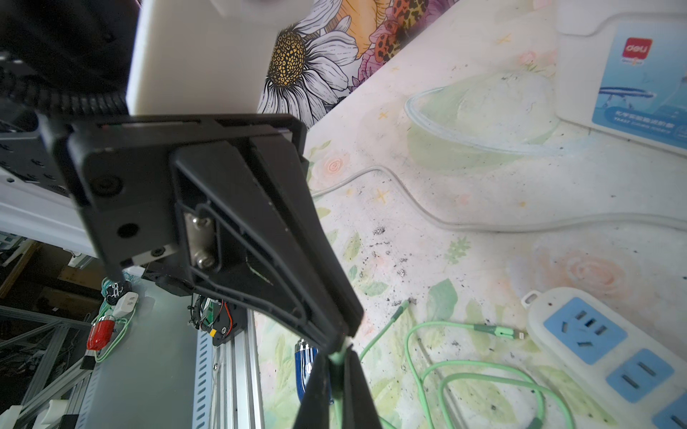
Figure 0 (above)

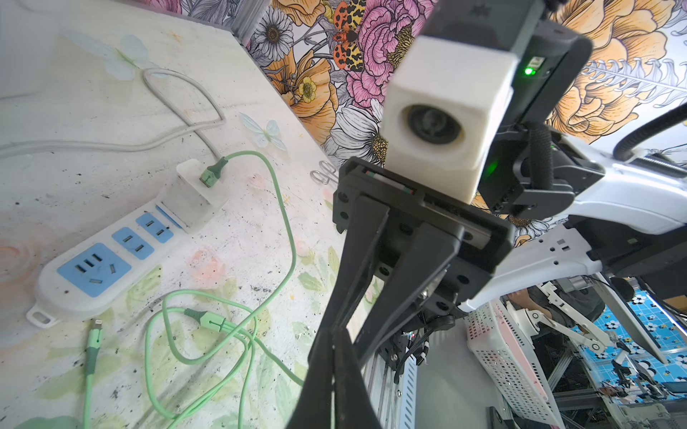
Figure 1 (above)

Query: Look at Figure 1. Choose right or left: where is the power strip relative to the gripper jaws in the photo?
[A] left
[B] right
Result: A
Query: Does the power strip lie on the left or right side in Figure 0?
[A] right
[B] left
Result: A
